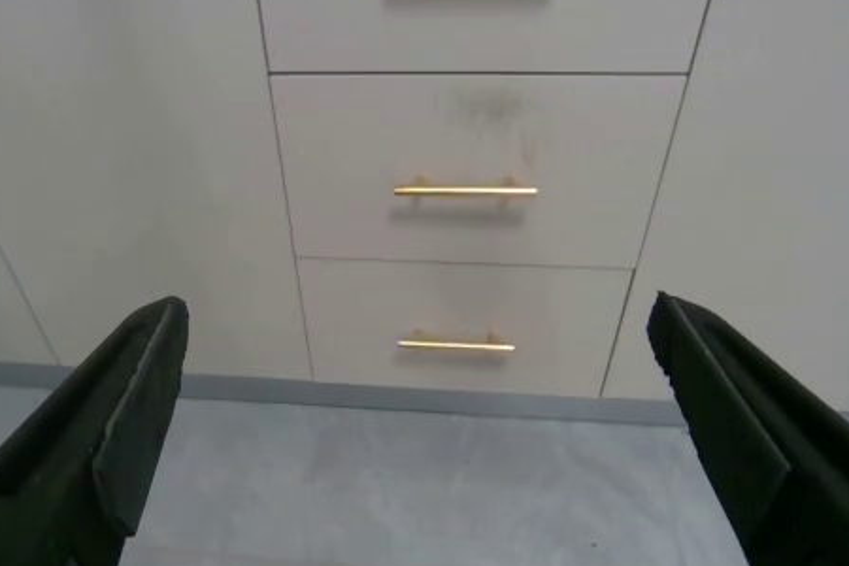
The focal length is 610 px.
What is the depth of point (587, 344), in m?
0.767
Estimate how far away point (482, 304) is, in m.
0.751
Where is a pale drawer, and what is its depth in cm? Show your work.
Location: (338, 29)
Edge pixels: (265, 30), (699, 30)
Size in pixels = 699 - 265 = 434 px
Actual size ≈ 39.2 cm
Depth = focal length × actual size / size in pixels = 610 × 39.2 / 434 = 55.1 cm
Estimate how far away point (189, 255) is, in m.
0.766
